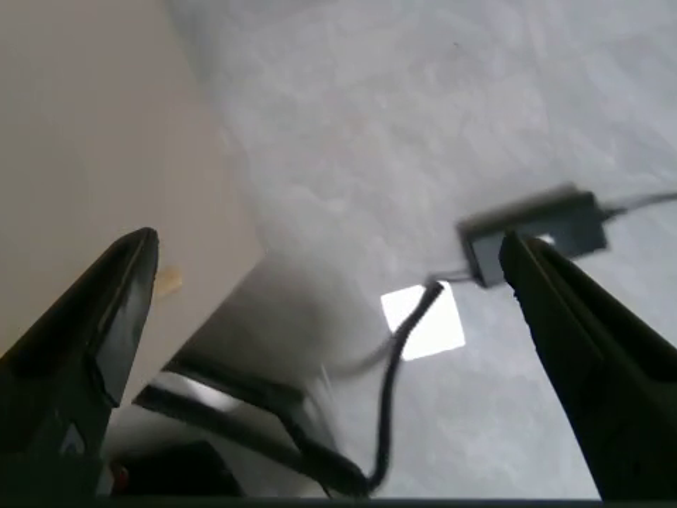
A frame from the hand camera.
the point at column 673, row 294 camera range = 765 mm
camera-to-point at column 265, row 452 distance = 556 mm
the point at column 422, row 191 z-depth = 749 mm
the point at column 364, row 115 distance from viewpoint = 742 mm
